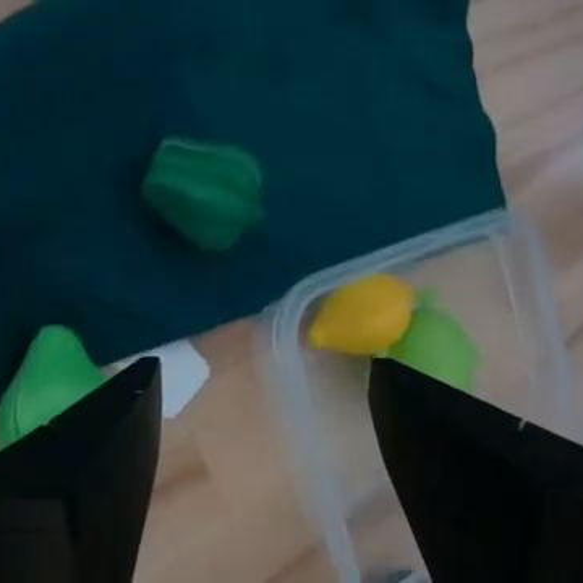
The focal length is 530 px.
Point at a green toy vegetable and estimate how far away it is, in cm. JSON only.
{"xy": [201, 188], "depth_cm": 23.1}
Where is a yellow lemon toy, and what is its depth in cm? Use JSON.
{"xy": [363, 321], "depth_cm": 26.6}
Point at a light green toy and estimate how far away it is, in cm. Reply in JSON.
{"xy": [57, 378], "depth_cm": 20.5}
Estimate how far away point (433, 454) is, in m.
0.081
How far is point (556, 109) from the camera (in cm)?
39.9
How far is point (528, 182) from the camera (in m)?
0.381
